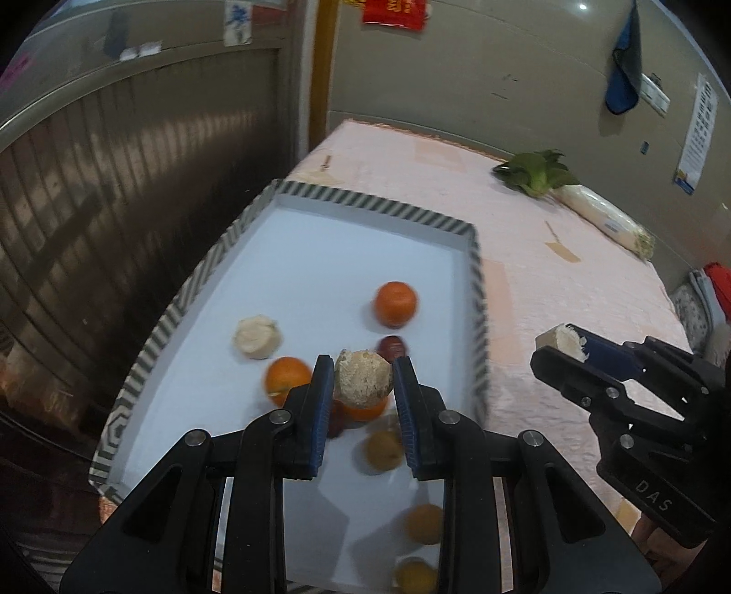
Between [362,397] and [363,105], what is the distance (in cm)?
80.3

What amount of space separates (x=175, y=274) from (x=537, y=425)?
483 mm

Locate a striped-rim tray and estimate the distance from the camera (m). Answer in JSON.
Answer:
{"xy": [366, 204], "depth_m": 0.286}

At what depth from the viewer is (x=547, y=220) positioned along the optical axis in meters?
0.41

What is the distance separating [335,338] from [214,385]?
98 millimetres

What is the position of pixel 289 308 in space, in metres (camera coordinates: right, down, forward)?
(-0.058, 0.008, 0.223)

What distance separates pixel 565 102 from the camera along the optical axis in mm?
488

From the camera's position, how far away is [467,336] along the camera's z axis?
22.1cm

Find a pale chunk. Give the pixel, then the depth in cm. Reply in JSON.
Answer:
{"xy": [256, 337], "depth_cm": 18.3}

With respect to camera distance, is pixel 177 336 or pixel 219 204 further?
pixel 219 204

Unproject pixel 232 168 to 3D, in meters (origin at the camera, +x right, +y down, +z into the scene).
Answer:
(-0.235, -0.236, 0.436)

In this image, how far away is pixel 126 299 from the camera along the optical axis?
0.26 m

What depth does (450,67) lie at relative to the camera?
0.53 meters

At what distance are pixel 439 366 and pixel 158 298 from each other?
0.38 m

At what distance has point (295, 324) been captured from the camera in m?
0.21

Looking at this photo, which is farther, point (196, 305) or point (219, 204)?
point (219, 204)

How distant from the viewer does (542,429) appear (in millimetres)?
179

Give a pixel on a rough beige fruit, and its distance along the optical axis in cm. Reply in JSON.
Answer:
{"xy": [363, 377], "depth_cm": 12.5}

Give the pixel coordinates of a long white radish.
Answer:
(599, 220)

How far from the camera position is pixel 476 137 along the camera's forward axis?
2.186 feet

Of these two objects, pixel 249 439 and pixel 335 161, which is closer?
pixel 249 439
